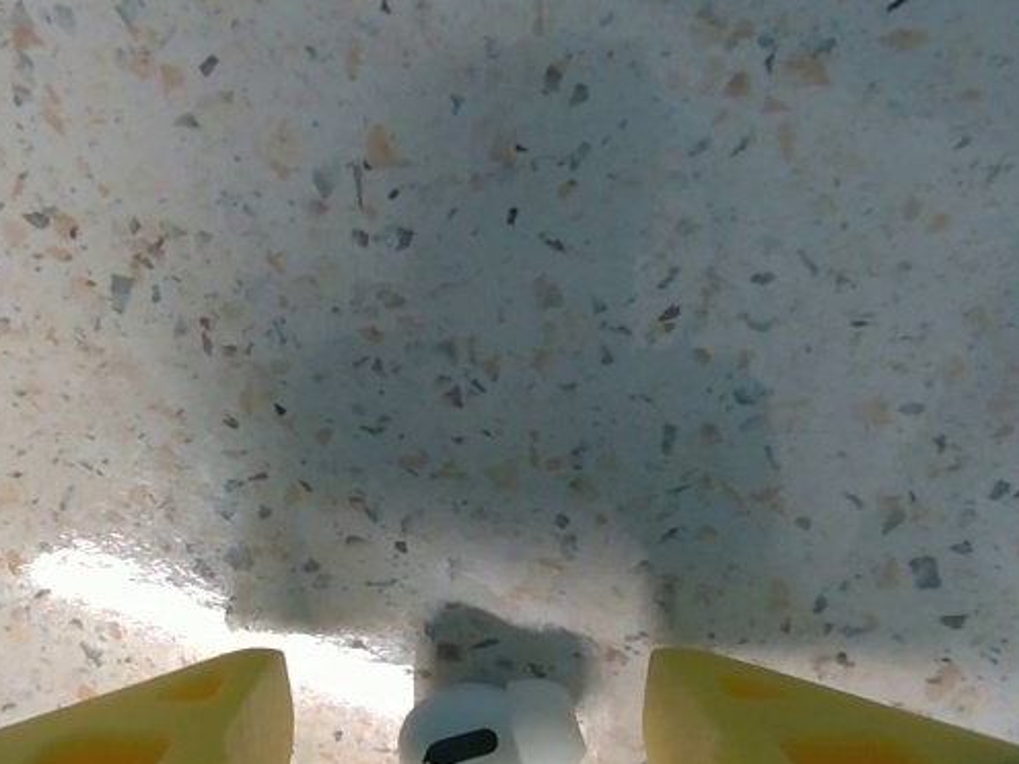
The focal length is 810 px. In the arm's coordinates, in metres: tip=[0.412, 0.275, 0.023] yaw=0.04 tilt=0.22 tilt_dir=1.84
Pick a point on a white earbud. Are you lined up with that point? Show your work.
White earbud: at (480, 744)
Going straight down, the gripper lands at: (469, 640)
Offset right in the picture ≈ 0.002 m
Offset up in the picture ≈ -0.009 m
Picture right, in the arm's axes = (cos(yaw), sin(yaw)) = (cos(0.04), sin(0.04)) = (0.999, 0.040)
Picture up, in the arm's axes = (-sin(yaw), cos(yaw)) = (-0.040, 0.999)
Move = offset right × picture right + offset up × picture up = 0.002 × (0.999, 0.040) + (-0.009) × (-0.040, 0.999) = (0.002, -0.009) m
New position = tip + move = (0.412, 0.275) + (0.002, -0.009) = (0.414, 0.266) m
Length of the move = √(0.002² + (-0.009)²) = 0.009 m
Lined up (within 0.02 m)? 0.009 < 0.02, so yes
